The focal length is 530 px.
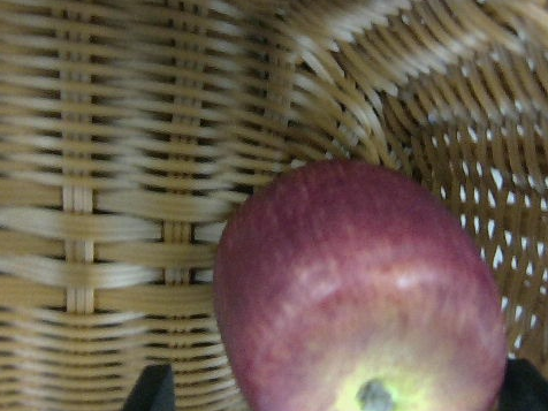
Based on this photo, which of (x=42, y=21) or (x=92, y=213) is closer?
(x=42, y=21)

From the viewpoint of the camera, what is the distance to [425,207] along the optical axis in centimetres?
13.8

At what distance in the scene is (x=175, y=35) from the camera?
15.7 cm

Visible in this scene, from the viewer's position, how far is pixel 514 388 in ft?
0.45

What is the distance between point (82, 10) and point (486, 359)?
143 millimetres

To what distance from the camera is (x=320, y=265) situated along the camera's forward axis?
0.409ft

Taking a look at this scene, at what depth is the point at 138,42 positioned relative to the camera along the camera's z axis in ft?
0.51

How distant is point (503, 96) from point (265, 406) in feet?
0.33

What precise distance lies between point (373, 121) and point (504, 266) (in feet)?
0.20

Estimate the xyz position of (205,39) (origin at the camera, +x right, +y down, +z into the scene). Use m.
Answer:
(-0.021, -0.050, 0.158)

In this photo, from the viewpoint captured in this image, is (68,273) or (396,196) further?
(68,273)

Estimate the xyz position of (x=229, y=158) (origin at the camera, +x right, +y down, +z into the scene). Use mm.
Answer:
(-14, -15, 172)

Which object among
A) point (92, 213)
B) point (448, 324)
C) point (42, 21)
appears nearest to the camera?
point (448, 324)

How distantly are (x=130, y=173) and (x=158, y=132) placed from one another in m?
0.01

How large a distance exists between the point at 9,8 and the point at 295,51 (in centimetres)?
8.1

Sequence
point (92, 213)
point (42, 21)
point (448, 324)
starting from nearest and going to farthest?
1. point (448, 324)
2. point (42, 21)
3. point (92, 213)

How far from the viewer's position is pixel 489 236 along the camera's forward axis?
0.17m

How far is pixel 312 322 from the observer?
0.12m

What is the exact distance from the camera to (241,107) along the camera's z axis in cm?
16.8

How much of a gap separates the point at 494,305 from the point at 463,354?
0.02 meters

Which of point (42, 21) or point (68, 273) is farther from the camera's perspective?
point (68, 273)

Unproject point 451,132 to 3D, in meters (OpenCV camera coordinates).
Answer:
(0.055, -0.023, 0.162)

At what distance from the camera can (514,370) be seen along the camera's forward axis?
0.14 metres
